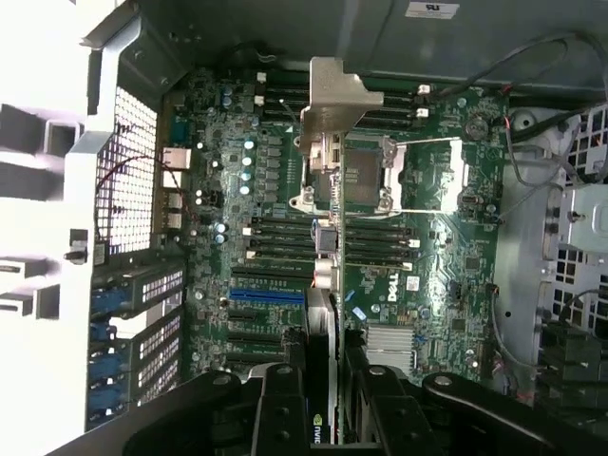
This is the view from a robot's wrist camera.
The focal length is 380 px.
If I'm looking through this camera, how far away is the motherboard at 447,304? Approx. 0.344 m.
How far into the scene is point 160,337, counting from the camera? Approx. 0.292 m.
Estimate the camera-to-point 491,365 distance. Approx. 0.344 m.
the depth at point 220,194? Approx. 0.344 m.
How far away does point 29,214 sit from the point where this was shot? Approx. 0.361 m.
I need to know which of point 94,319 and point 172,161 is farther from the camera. Point 172,161.
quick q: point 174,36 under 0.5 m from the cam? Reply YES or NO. YES.
